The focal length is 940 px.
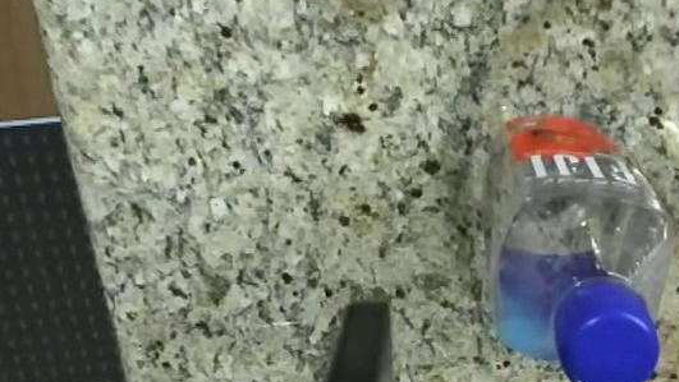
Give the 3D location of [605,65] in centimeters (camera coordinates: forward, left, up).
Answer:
(41.9, -12.1, 5.7)

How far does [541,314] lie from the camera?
0.302 meters

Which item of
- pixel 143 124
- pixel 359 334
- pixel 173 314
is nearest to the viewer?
pixel 359 334

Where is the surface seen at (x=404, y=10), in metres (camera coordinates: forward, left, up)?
(0.421, -0.030, 0.080)

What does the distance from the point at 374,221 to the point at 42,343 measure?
1.160 metres

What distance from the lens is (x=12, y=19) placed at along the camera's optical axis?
1.342 metres

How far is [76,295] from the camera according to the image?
146.1 centimetres

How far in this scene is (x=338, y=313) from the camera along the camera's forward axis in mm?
472

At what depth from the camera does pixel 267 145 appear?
44.8cm

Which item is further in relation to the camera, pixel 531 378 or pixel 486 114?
pixel 531 378

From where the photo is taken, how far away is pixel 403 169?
1.458 ft

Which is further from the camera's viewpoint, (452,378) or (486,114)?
(452,378)

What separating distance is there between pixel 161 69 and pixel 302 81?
2.46 inches

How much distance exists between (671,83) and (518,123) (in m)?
0.078

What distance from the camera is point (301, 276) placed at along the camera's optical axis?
0.467 meters

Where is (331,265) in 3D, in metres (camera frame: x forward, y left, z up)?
(0.464, 0.003, -0.037)

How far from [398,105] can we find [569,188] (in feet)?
0.433

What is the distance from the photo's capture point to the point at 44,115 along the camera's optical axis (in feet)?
4.529

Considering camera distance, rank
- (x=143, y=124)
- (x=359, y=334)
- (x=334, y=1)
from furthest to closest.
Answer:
(x=143, y=124) → (x=334, y=1) → (x=359, y=334)

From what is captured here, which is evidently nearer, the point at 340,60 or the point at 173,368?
the point at 340,60

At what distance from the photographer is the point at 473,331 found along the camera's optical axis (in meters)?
0.468

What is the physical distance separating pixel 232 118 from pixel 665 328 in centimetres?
23.7

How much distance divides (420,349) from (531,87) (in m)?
0.145
